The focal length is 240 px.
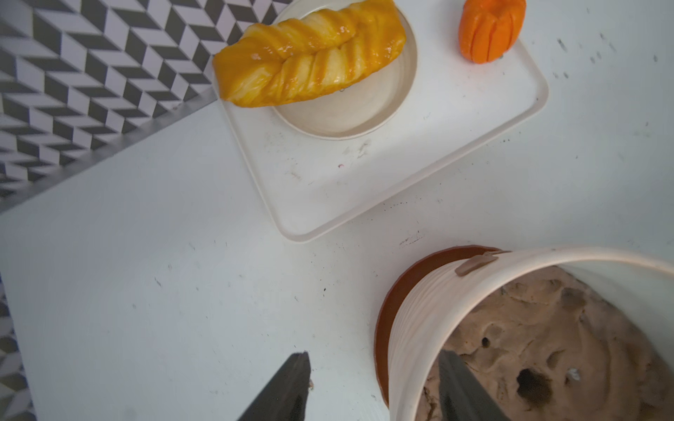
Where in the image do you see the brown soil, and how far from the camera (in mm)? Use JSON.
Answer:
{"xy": [547, 346], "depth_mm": 162}

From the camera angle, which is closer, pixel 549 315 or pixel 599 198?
pixel 549 315

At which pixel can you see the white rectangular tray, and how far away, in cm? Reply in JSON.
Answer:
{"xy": [401, 175], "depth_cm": 27.0}

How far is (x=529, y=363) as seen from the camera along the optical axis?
162 mm

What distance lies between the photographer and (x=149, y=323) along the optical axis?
0.923 ft

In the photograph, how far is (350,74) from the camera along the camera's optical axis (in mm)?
249

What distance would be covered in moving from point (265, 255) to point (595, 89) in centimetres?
43.0

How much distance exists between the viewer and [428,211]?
265 millimetres

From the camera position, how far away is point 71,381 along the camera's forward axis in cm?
28.6

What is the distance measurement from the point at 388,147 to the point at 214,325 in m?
0.280

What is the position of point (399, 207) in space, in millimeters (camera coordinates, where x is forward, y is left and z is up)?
(267, -58, 12)

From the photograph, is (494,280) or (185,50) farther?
(185,50)

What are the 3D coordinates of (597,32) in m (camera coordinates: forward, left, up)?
(0.288, -0.303, 0.215)

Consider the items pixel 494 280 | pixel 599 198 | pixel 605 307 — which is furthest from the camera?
pixel 599 198

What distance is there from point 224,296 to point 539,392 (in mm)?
300

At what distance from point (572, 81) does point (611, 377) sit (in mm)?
296

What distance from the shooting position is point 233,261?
280 mm

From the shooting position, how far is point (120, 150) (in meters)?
0.333

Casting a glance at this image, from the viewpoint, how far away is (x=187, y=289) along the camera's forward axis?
0.923 ft
